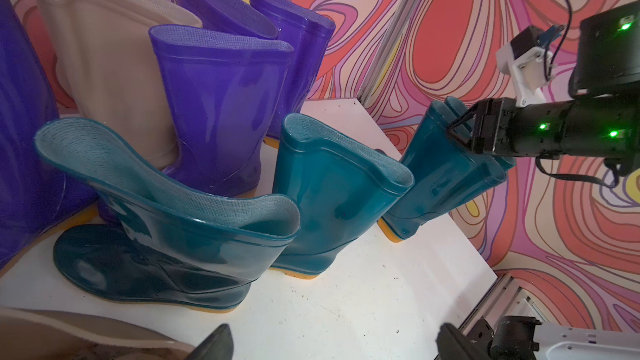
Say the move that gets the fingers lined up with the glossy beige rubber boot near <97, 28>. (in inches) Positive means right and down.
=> [-10.3, -5.3]
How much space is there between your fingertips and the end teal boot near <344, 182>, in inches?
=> 7.9
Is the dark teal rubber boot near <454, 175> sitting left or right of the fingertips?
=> right
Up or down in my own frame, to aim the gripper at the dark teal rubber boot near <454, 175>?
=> down
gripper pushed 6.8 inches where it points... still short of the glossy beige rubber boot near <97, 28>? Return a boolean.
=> true
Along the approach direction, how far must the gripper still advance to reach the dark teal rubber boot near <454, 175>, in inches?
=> 12.6
